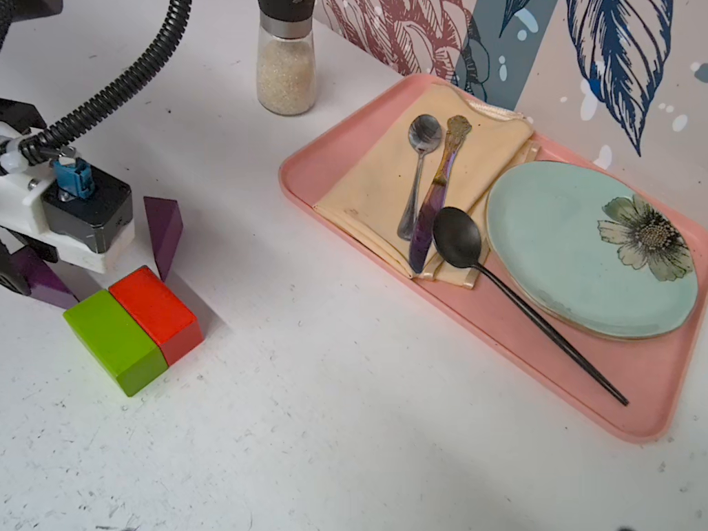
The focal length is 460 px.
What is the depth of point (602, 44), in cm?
45.7
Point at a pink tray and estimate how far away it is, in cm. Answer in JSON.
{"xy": [644, 367], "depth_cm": 38.0}
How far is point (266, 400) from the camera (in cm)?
32.0
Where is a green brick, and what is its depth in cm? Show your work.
Pixel: (107, 330)
Edge pixels: (83, 301), (151, 381)
Apparent size = √((151 - 83)² + (381 - 301)²) = 105 px
True size ≈ 6.7 cm
Depth = focal length · true size / apparent size = 460 · 6.7 / 105 = 29.4 cm
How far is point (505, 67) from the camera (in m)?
0.526
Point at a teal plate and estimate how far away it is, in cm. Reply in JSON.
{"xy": [594, 252], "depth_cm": 43.6}
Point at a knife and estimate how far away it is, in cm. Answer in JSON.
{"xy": [460, 126], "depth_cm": 51.8}
